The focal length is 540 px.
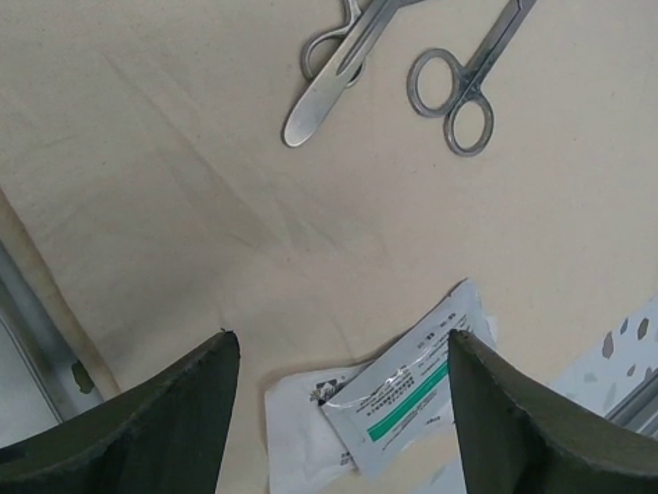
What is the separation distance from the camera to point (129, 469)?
0.081 meters

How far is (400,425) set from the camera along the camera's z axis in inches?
9.59

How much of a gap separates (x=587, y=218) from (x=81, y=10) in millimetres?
261

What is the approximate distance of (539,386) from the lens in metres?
0.099

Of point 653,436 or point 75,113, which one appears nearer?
point 75,113

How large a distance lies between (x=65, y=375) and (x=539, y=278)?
0.226 m

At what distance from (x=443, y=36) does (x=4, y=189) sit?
0.168 m

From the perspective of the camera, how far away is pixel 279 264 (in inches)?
8.16

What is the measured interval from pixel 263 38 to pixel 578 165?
0.185 metres

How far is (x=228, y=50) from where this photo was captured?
18.1cm

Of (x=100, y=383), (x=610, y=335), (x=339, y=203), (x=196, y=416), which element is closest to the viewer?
(x=196, y=416)

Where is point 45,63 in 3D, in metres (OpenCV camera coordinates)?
(-0.079, -0.052, 0.157)

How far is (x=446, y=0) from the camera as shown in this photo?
0.218 metres

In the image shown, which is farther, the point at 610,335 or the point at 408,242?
the point at 610,335

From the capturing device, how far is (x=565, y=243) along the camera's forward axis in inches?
11.39

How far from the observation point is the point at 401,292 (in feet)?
0.785

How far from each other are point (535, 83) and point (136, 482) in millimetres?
240

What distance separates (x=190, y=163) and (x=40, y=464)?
12.7cm

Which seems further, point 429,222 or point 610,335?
point 610,335

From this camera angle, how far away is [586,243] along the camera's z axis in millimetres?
299

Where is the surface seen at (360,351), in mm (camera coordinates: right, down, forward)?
(14, 46, 235)

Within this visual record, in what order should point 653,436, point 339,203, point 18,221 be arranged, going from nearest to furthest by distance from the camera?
point 18,221
point 339,203
point 653,436

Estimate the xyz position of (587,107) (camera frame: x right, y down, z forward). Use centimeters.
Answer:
(13.7, -7.4, 27.4)
